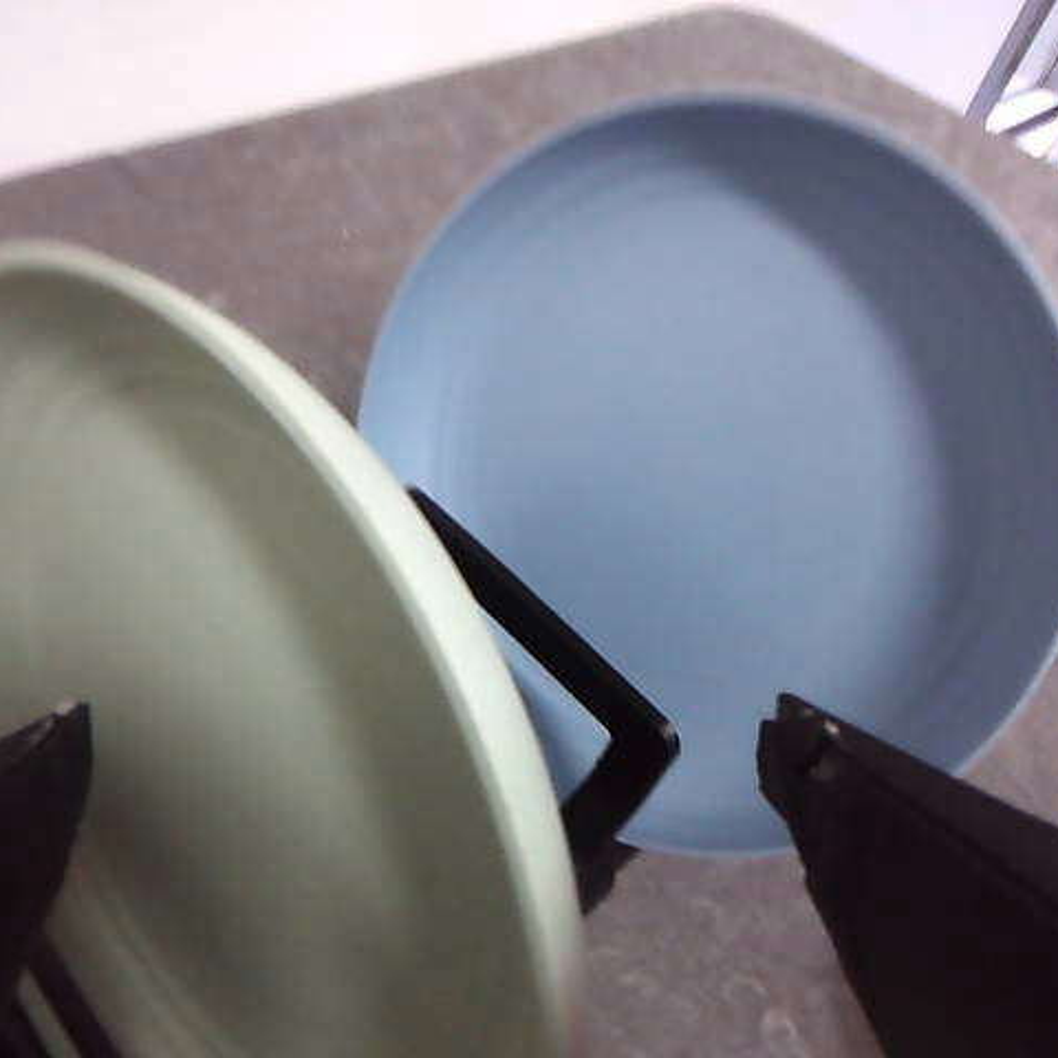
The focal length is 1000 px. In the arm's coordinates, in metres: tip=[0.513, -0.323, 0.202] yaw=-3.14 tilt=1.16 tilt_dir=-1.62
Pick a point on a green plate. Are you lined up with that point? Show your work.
Green plate: pixel (153, 660)
Going straight down, the gripper lands at: (392, 926)
Error right in the image ≈ -0.052 m
Error up in the image ≈ 0.057 m
Image right, in the arm's axes = (cos(yaw), sin(yaw)) = (cos(-3.14), sin(-3.14)) = (-1.000, -0.002)
Image up, in the arm's axes = (-sin(yaw), cos(yaw)) = (0.002, -1.000)
Move = error right × image right + error up × image up = -0.052 × (-1.000, -0.002) + 0.057 × (0.002, -1.000) = (0.052, -0.057) m
Goal = tip + move = (0.513, -0.323) + (0.052, -0.057) = (0.565, -0.380) m
Length of the move = √(0.052² + (-0.057)²) = 0.077 m
Lined up (within 0.02 m)? 0.077 ≥ 0.02, so no
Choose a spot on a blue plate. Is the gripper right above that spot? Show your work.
Blue plate: pixel (750, 441)
Going straight down, the gripper lands at: (392, 926)
Error right in the image ≈ 0.095 m
Error up in the image ≈ 0.139 m
Image right, in the arm's axes = (cos(yaw), sin(yaw)) = (cos(-3.14), sin(-3.14)) = (-1.000, -0.002)
Image up, in the arm's axes = (-sin(yaw), cos(yaw)) = (0.002, -1.000)
Move = error right × image right + error up × image up = 0.095 × (-1.000, -0.002) + 0.139 × (0.002, -1.000) = (-0.095, -0.139) m
Goal = tip + move = (0.513, -0.323) + (-0.095, -0.139) = (0.418, -0.462) m
Length of the move = √((-0.095)² + (-0.139)²) = 0.168 m
Lined up (within 0.02 m)? 0.168 ≥ 0.02, so no
